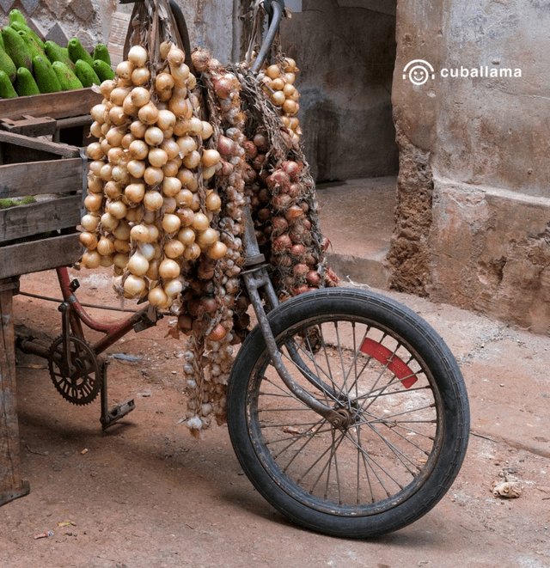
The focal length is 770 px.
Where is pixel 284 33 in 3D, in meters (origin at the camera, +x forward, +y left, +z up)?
(6.25, -0.08, 2.04)

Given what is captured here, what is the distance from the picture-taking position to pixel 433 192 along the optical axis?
4.59 meters

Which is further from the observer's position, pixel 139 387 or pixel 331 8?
pixel 331 8

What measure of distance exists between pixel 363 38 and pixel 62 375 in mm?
4578

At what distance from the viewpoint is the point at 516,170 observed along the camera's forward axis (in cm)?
427

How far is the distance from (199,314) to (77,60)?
5.90 feet

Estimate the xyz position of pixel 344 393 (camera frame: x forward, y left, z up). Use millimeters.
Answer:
(2631, -237, -373)

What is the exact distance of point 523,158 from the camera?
4.22 m

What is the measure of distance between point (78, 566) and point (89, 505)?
0.37m

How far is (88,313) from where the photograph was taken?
4.68m

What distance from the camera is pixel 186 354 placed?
268 centimetres

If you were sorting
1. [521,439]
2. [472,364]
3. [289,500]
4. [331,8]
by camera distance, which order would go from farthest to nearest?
[331,8] > [472,364] > [521,439] > [289,500]

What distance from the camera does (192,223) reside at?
2271mm

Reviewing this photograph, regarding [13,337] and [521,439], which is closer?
[13,337]

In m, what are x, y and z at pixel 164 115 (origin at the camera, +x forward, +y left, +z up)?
(2.14, 0.31, 0.47)

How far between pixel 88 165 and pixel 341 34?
4444mm

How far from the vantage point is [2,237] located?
2.49 m

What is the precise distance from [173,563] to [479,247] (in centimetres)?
276

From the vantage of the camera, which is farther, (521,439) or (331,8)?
(331,8)

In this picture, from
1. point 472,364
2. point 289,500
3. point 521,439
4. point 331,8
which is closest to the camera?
point 289,500

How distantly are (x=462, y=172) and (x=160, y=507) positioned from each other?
2.73 metres

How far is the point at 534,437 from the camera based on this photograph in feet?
11.3

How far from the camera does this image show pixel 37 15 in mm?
5785
